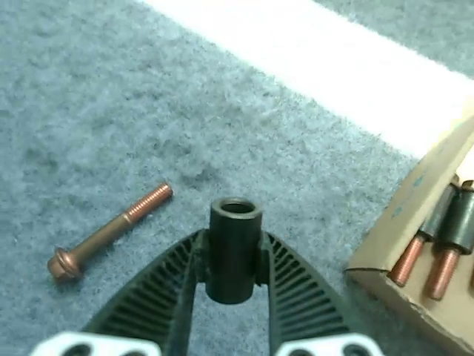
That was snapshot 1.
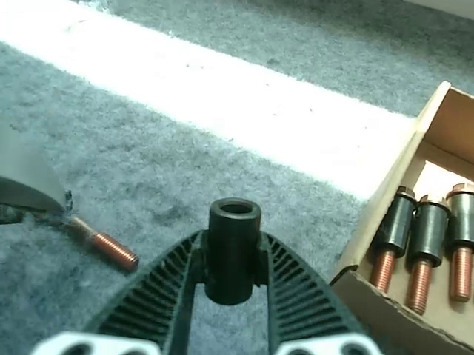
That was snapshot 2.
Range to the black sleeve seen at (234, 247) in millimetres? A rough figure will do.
117 mm
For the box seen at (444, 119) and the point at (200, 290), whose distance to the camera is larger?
the box seen at (444, 119)
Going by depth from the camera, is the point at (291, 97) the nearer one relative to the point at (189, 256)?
no
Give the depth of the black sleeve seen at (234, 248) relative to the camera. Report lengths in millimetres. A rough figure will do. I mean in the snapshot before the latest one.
118 mm
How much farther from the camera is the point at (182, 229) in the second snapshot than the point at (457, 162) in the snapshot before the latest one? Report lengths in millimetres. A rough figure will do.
43 mm
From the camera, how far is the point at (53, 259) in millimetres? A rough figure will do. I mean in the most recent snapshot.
188 mm
